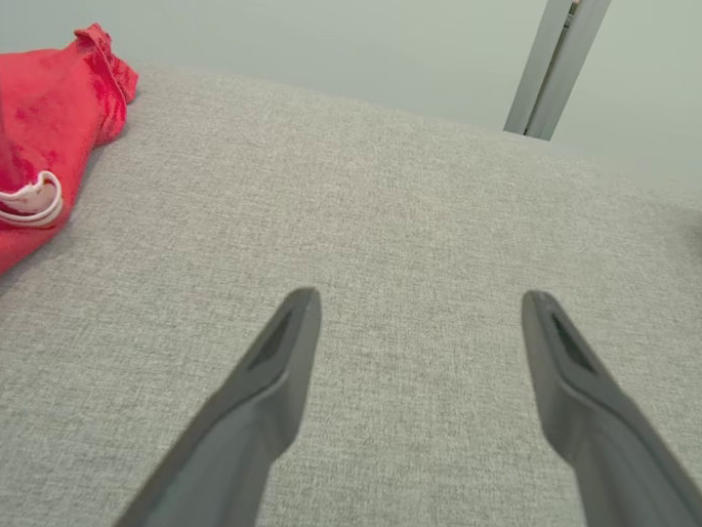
<question>How far is the spot at pixel (504, 67) from where the picture was taken in mm? Leave out the unit.</question>
<answer>689</answer>
<question>Is the spot at pixel (617, 326) farther from the camera than the spot at pixel (450, 38)?</question>
<answer>Nope</answer>
<question>What is the distance between the camera and the spot at pixel (193, 92) in mm? Leave out the unit.</question>
<answer>384</answer>
